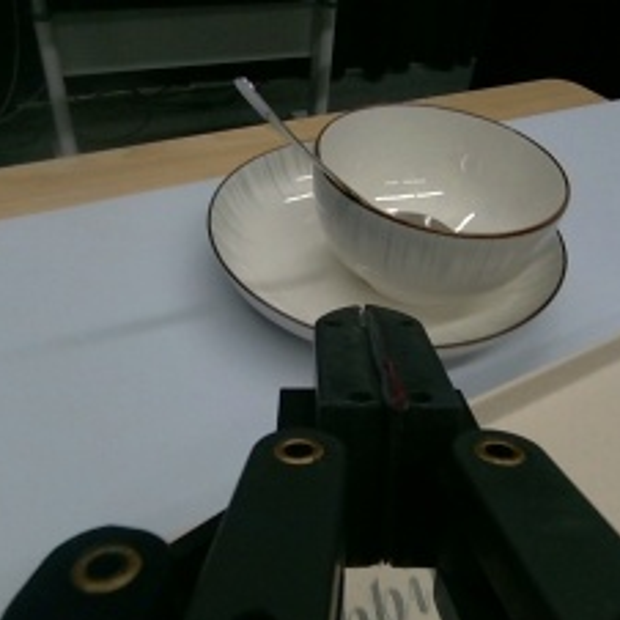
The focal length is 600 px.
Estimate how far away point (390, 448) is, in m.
0.081
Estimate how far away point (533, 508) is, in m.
0.062
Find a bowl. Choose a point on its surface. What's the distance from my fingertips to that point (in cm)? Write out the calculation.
Where the fingertips would meet: at (355, 368), depth ≈ 11.4 cm
Bowl: at (440, 163), depth ≈ 31.2 cm
Ahead = object depth − fingertip depth = 31.2 − 11.4 = 19.8 cm
Right of the fingertips ≈ 6.1 cm
Down from the fingertips ≈ -9.5 cm
Distance = √(ahead² + right² + down²) = √(19.8² + 6.1² + (-9.5)²) = 22.8 cm
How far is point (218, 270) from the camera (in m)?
0.318
